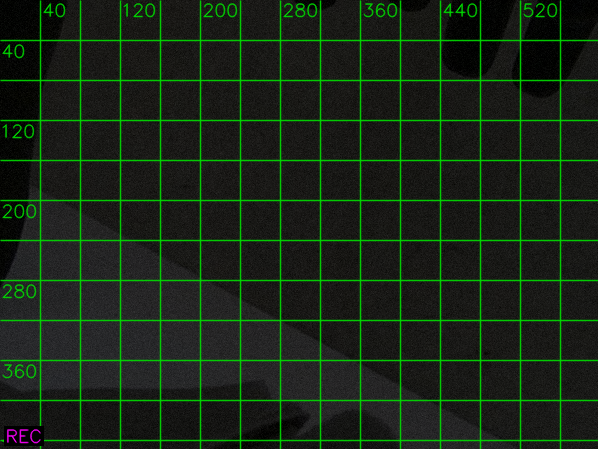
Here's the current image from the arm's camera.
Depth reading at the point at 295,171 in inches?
approx. 29.5 inches
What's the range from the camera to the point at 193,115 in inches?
approx. 31.6 inches
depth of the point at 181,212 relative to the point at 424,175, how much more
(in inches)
approx. 5.0 inches
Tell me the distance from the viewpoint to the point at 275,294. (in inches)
approx. 30.2 inches
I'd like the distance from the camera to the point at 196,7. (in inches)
approx. 31.2 inches
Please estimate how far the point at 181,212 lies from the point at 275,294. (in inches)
approx. 6.7 inches
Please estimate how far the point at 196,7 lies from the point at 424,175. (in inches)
approx. 14.4 inches
